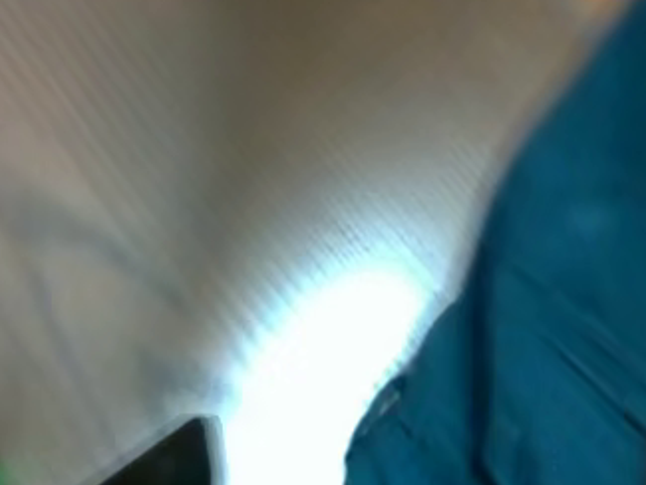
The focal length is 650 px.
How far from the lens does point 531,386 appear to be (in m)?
0.23

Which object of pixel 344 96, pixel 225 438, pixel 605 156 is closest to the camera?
pixel 605 156

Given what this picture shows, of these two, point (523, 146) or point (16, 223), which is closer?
point (523, 146)

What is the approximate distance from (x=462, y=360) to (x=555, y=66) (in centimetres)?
11.0

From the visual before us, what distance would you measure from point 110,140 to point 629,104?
20.0cm

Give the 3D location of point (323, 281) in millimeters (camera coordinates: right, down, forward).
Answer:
(1, 15, 251)

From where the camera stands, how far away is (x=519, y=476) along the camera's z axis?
0.768ft

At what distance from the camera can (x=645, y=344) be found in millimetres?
210

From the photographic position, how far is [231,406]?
0.902 feet

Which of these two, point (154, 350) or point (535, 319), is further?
point (154, 350)

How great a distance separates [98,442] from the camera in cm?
30.3

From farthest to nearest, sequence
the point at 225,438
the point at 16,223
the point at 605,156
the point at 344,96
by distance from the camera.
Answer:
1. the point at 16,223
2. the point at 225,438
3. the point at 344,96
4. the point at 605,156

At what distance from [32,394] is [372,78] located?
0.21 m

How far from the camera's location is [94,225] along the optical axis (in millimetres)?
284

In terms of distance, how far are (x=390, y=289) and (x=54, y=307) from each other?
151 millimetres

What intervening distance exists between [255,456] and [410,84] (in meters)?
0.16

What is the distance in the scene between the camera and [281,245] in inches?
10.03

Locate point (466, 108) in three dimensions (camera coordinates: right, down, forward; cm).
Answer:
(5.0, -4.7, 22.0)

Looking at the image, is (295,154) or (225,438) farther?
(225,438)

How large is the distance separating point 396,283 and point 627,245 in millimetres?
84

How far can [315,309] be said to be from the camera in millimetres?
254

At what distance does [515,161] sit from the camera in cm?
21.7

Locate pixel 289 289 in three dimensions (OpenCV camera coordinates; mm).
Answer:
(-12, 18, 257)
